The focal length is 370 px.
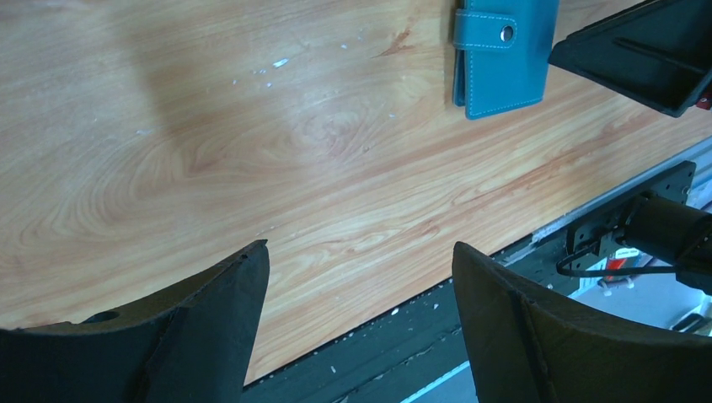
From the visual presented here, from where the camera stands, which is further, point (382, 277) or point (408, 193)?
point (382, 277)

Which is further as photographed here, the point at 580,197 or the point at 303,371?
the point at 580,197

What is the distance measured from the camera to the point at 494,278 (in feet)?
0.33

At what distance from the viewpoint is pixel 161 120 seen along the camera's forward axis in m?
0.19

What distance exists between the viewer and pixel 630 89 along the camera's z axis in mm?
207

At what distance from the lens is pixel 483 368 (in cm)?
10.8

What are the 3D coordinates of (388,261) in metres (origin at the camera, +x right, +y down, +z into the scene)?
(0.025, 0.048, 0.289)

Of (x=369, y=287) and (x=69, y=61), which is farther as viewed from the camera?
(x=369, y=287)

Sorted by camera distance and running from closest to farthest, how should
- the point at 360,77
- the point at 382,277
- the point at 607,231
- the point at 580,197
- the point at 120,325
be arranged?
the point at 120,325 → the point at 360,77 → the point at 382,277 → the point at 580,197 → the point at 607,231

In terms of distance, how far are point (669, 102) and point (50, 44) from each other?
1.015 feet

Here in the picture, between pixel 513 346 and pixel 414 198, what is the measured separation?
192 mm

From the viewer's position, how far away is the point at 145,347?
6.4 centimetres

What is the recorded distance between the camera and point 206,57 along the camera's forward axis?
0.18 metres

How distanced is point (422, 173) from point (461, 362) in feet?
0.74

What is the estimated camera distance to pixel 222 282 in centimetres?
9.9

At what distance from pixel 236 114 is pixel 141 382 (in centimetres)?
16.1

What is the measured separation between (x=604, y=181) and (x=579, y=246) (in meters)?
0.07

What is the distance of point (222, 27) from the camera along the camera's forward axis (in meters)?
0.18

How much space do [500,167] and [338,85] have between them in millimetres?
160

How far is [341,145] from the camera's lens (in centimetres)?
23.4

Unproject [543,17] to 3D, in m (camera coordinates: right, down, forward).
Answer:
(0.124, -0.122, 0.237)

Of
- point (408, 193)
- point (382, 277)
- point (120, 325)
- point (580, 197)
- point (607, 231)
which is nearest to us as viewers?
point (120, 325)

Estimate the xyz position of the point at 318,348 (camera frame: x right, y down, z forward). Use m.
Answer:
(-0.031, 0.120, 0.295)
